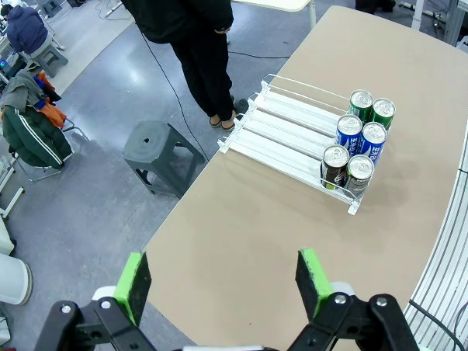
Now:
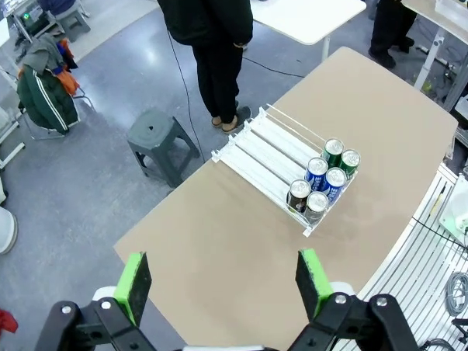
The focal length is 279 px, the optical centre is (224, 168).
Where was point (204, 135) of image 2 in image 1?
[205, 138]
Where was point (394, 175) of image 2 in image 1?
[428, 123]
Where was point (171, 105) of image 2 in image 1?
[164, 115]
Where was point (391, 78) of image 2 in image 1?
[393, 25]
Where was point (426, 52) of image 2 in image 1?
[410, 7]
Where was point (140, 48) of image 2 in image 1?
[121, 67]
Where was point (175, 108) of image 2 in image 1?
[169, 117]
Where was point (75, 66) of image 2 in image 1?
[58, 98]
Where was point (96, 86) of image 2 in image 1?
[85, 115]
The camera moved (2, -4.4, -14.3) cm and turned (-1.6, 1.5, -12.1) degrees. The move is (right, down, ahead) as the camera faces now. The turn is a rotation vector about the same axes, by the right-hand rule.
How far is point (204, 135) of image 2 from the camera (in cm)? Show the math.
Match in image 1: (205, 138)
Lens distortion: small
Without the rotation = (205, 138) rotated by (1.6, -1.5, 12.1) degrees = (205, 126)
Disparity in y = 126 - 135 = -9 px, too small to triangulate
Depth ≈ 204.4 cm
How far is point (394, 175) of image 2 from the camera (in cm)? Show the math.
Match in image 1: (428, 123)
Lens distortion: too large to triangulate
Depth ≈ 76.2 cm
